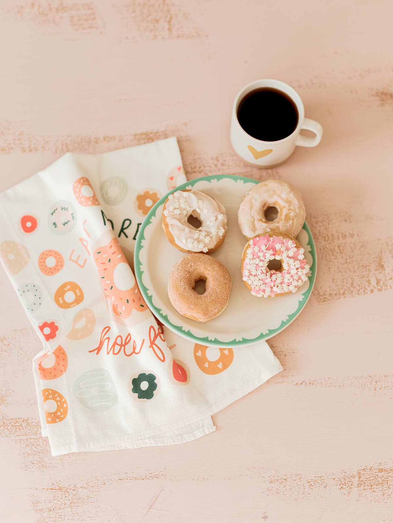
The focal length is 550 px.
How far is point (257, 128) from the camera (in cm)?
70.2
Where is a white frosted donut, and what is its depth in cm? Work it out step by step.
Location: (268, 201)
Edges: (237, 215), (303, 203)
Apparent span = √((303 - 237)² + (215 - 203)²) = 67 px
Real span ≈ 8.4 cm
Depth = focal length × real span / apparent span = 550 × 8.4 / 67 = 69.0 cm
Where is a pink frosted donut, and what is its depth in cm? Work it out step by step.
Location: (269, 257)
Edges: (241, 273), (304, 256)
Apparent span = √((304 - 241)² + (273 - 256)²) = 65 px
Real span ≈ 7.8 cm
Depth = focal length × real span / apparent span = 550 × 7.8 / 65 = 66.0 cm
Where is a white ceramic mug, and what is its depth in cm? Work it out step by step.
Location: (277, 147)
Edges: (233, 143), (313, 120)
Apparent span = √((313 - 233)² + (143 - 120)²) = 83 px
Real span ≈ 10.7 cm
Depth = focal length × real span / apparent span = 550 × 10.7 / 83 = 70.9 cm
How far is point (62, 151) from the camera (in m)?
0.763
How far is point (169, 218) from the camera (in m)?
0.682
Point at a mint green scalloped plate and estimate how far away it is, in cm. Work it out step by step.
Location: (241, 305)
Edges: (148, 215), (282, 330)
Apparent span = √((282 - 148)² + (330 - 215)²) = 177 px
Real span ≈ 22.6 cm
Depth = focal length × real span / apparent span = 550 × 22.6 / 177 = 70.2 cm
